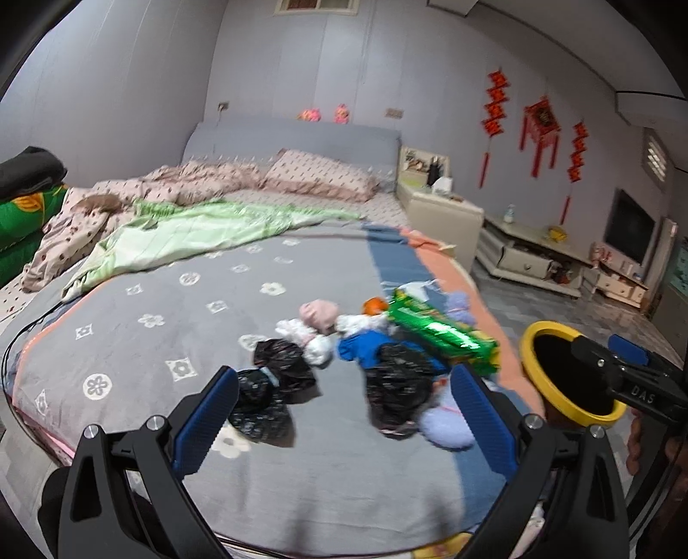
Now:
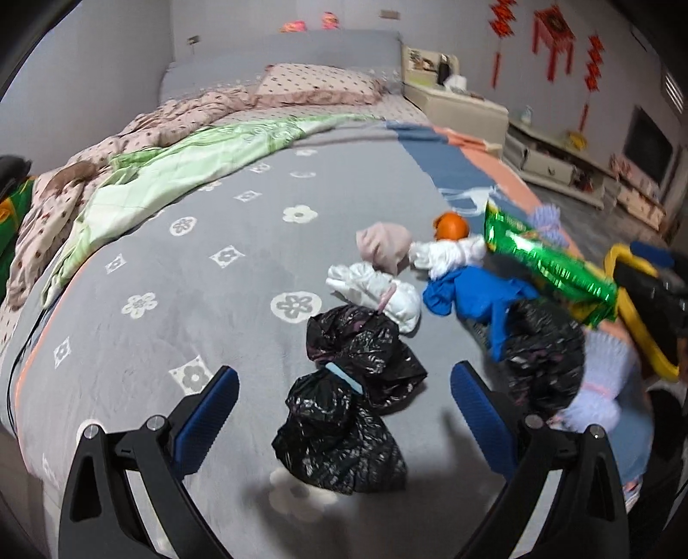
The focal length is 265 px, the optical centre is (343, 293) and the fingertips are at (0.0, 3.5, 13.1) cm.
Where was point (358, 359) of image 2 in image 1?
[277, 363]
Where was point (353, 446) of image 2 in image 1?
[265, 413]
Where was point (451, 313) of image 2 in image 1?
[354, 360]
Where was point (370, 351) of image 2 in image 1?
[284, 359]
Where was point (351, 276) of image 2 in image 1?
[289, 326]
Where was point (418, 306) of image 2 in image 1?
[328, 350]
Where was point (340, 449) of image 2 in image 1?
[258, 414]
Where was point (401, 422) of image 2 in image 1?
[299, 410]
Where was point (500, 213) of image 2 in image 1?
[407, 297]
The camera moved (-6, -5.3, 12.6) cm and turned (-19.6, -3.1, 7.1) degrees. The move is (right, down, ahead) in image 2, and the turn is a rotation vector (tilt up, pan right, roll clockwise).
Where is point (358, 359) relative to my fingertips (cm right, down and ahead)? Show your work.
Same point in image 1: (277, 363)
Lens distortion: small
With the camera's turn undone = (277, 363) rotated by (19.6, 3.1, -7.1) degrees = (297, 277)
Disparity in y = 277 - 359 = -82 px
Pixels from centre = 277 - 293 = -16 px
Depth = (focal length × move down - pixels from centre × move ahead) / disparity = (265 × (-5.3) - (-16) × 12.6) / (-82) = (-1404.5 - (-201.6)) / (-82) = -1202.9 / (-82) = 14.7 cm
Right of the camera = (x - centre x) × depth / focal length = (358 - 343) × 14.7 / 265 = 0.8 cm
Down from the camera = (y - centre y) × depth / focal length = (359 - 293) × 14.7 / 265 = 3.7 cm
Offset = (right, down, depth) - fingertips = (0.8, 3.7, 14.7) - (0.0, 3.5, 13.1) = (0.8, 0.2, 1.6) cm
If I closed now, would that point be between the fingertips? maybe
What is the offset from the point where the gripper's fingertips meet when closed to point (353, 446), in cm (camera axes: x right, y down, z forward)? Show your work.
Same point in image 1: (265, 413)
Lens distortion: significant, but it mostly cancels in the depth
With the camera's turn undone = (265, 413) rotated by (19.6, 3.1, -7.1) degrees = (295, 321)
Disparity in y = 321 - 446 = -125 px
Pixels from centre = 321 - 293 = 28 px
Depth = (focal length × move down - pixels from centre × move ahead) / disparity = (265 × (-5.3) - 28 × 12.6) / (-125) = (-1404.5 - 352.8) / (-125) = -1757.3 / (-125) = 14.1 cm
Right of the camera ≈ 0.6 cm
Down from the camera ≈ 9.3 cm
Offset = (right, down, depth) - fingertips = (0.6, 9.3, 14.1) - (0.0, 3.5, 13.1) = (0.6, 5.8, 1.0) cm
If I closed now, would that point be between the fingertips? no
